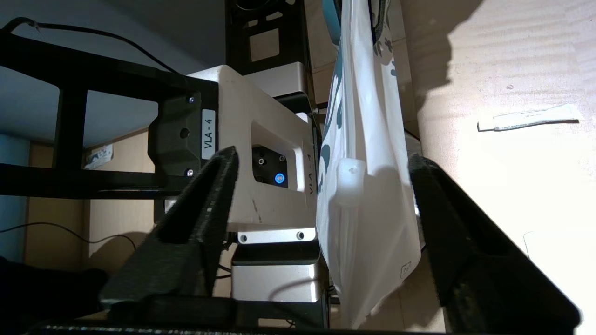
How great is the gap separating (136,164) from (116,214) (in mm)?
295

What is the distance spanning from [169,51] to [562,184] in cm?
104.9

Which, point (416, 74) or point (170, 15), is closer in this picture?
point (416, 74)

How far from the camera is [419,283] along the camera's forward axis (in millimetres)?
954

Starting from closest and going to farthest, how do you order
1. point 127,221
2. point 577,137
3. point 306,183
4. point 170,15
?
point 577,137 → point 306,183 → point 170,15 → point 127,221

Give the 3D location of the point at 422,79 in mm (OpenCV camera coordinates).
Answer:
(129, -91, 313)

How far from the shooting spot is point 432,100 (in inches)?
11.99

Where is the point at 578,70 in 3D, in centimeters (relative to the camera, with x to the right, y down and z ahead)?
(23.7, -8.2, 25.3)

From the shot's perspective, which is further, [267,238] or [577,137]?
[267,238]

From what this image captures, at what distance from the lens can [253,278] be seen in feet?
1.462

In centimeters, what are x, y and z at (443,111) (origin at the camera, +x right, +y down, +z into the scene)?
(14.3, -5.5, 29.6)

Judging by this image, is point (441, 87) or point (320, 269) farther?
point (320, 269)

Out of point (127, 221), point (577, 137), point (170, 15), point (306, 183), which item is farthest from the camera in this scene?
point (127, 221)

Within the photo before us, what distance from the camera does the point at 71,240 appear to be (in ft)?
5.090

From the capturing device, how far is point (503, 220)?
0.260m

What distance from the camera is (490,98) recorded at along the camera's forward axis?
278mm

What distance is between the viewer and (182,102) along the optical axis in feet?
0.779

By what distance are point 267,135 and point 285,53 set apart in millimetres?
211

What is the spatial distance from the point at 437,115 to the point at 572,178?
0.119 meters

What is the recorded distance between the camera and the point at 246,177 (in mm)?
268

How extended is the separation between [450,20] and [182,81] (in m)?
0.268

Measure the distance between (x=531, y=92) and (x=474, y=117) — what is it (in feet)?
0.160

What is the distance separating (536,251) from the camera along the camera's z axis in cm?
24.7
